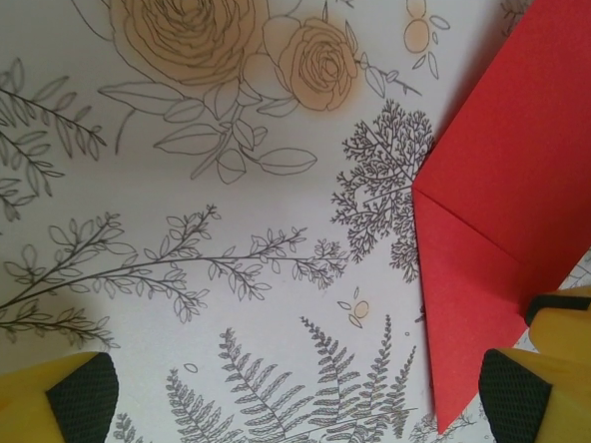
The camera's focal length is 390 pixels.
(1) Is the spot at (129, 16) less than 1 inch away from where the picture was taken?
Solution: No.
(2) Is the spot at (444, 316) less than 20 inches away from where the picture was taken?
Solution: Yes.
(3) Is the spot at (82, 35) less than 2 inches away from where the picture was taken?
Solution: No.
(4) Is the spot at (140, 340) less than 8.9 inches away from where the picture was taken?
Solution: Yes.
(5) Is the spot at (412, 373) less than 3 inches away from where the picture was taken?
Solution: No.
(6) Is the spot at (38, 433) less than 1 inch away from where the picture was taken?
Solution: No.
